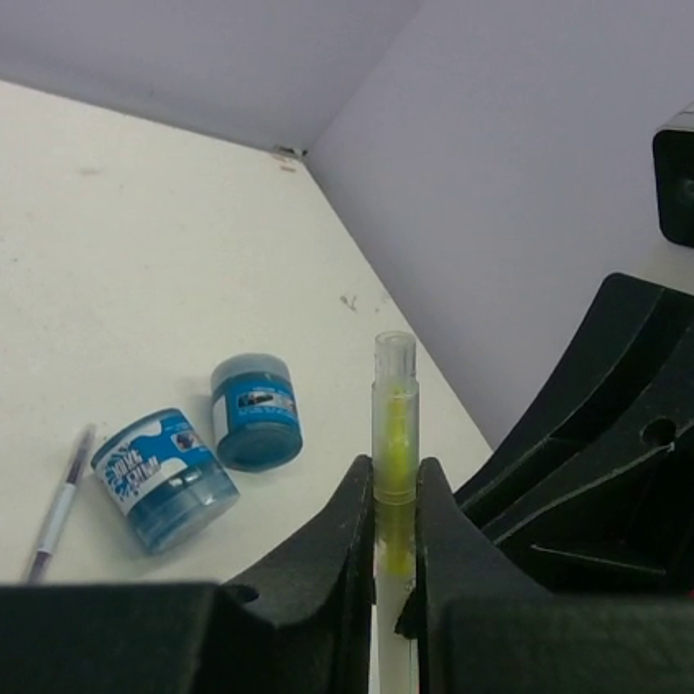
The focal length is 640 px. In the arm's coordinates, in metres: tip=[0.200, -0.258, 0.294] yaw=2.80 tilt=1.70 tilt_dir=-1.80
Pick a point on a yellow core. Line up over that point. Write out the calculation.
Yellow core: at (393, 411)
Going straight down, the gripper lands: below the image
Gap right in the image ~ -0.018 m
Gap up in the image ~ -0.002 m
Image right, in the arm's axes = (cos(yaw), sin(yaw)) = (cos(2.80), sin(2.80)) = (-0.942, 0.335)
Image up, in the arm's axes = (-sin(yaw), cos(yaw)) = (-0.335, -0.942)
Move = gap right * image right + gap up * image up = -0.018 * (-0.942, 0.335) + (-0.002) * (-0.335, -0.942) = (0.018, -0.004) m
Target = tip + move = (0.200, -0.258) + (0.018, -0.004) = (0.218, -0.262) m
Length of the move = sqrt(0.018**2 + (-0.004)**2) = 0.018 m
Lined up already (within 0.02 m)? 0.018 < 0.02, so yes
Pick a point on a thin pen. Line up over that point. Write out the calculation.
Thin pen: at (58, 523)
Going straight down, the gripper lands: below the image
Gap right in the image ~ -0.045 m
Gap up in the image ~ 0.150 m
Image right, in the arm's axes = (cos(yaw), sin(yaw)) = (cos(2.80), sin(2.80)) = (-0.942, 0.335)
Image up, in the arm's axes = (-sin(yaw), cos(yaw)) = (-0.335, -0.942)
Move = gap right * image right + gap up * image up = -0.045 * (-0.942, 0.335) + 0.150 * (-0.335, -0.942) = (-0.008, -0.156) m
Target = tip + move = (0.200, -0.258) + (-0.008, -0.156) = (0.192, -0.414) m
Length of the move = sqrt((-0.008)**2 + (-0.156)**2) = 0.156 m
Lined up already (within 0.02 m)? 0.156 >= 0.02, so no
